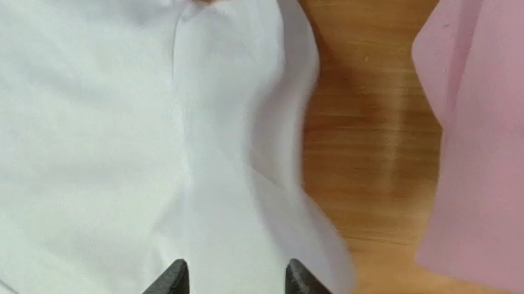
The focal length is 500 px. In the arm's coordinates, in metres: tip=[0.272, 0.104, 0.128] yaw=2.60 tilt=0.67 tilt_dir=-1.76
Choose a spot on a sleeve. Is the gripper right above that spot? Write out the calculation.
Sleeve: pixel (253, 157)
Where the gripper would land: (298, 184)
Offset right in the picture ≈ -0.020 m
Offset up in the picture ≈ 0.015 m
Picture right, in the arm's axes = (cos(yaw), sin(yaw)) = (cos(2.60), sin(2.60)) = (-0.857, 0.516)
Picture up, in the arm's axes = (-sin(yaw), cos(yaw)) = (-0.516, -0.857)
Move = offset right · picture right + offset up · picture up = -0.020 · (-0.857, 0.516) + 0.015 · (-0.516, -0.857) = (0.009, -0.023) m
New position = tip + move = (0.272, 0.104) + (0.009, -0.023) = (0.281, 0.081) m
Length of the move = √(0.009² + (-0.023)²) = 0.025 m
Lined up (within 0.02 m)? 0.025 ≥ 0.02, so no
